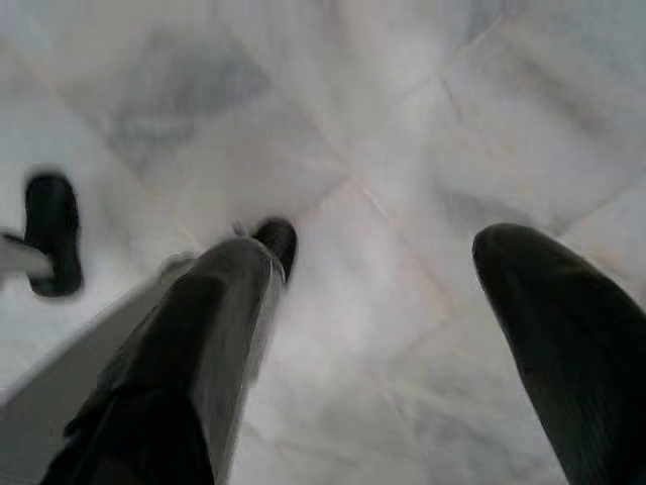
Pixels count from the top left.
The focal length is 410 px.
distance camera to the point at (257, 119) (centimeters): 60
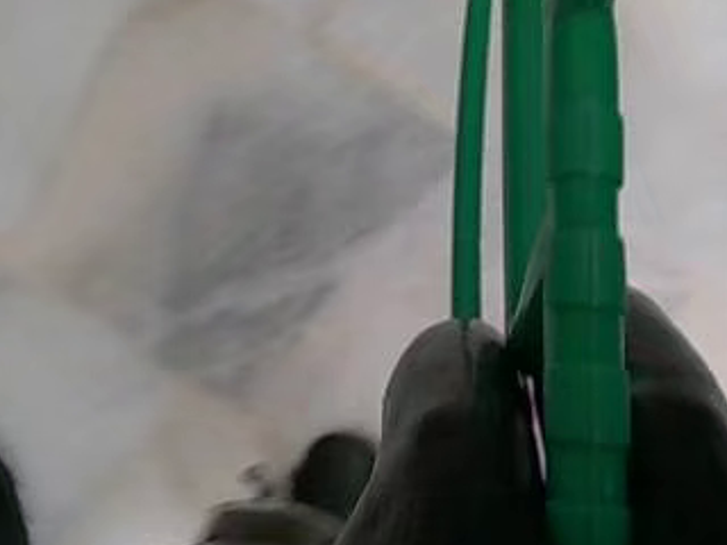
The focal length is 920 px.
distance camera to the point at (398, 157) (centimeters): 64
